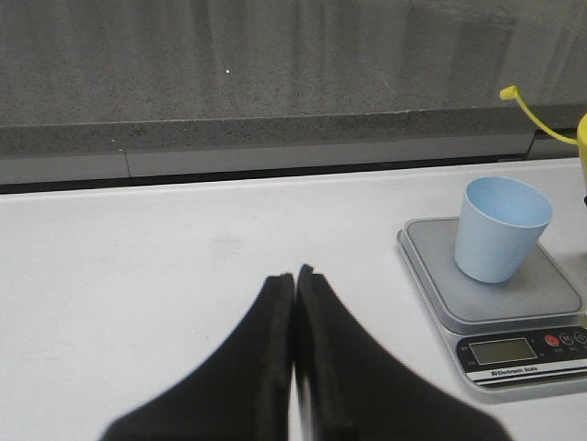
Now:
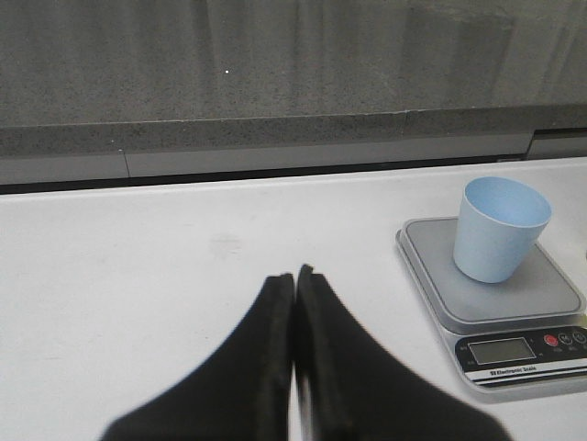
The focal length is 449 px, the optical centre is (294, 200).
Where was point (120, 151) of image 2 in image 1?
[121, 150]
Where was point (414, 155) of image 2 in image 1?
[414, 155]
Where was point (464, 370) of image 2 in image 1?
[465, 371]
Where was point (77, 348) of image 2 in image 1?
[77, 348]
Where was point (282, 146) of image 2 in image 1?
[283, 146]
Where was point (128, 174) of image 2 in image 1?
[129, 173]
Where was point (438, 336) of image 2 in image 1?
[439, 336]
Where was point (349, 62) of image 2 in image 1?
[350, 61]
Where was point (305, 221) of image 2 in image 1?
[306, 221]
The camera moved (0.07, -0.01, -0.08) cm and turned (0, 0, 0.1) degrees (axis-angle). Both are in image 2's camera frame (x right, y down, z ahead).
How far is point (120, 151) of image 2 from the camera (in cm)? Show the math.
Match in image 1: (121, 150)
Lens distortion: small
Corrected for the turn = (121, 150) rotated by (0, 0, -0.1) degrees = (121, 150)
Parallax in x = 121 - 120 = 1 px, too small to triangulate
Estimated depth ≈ 57.2 cm
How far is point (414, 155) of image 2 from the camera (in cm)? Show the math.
Match in image 1: (414, 155)
Lens distortion: small
Corrected for the turn = (414, 155) rotated by (0, 0, -0.1) degrees = (414, 155)
Parallax in x = 414 - 414 = 0 px, too small to triangulate
Estimated depth ≈ 67.0 cm
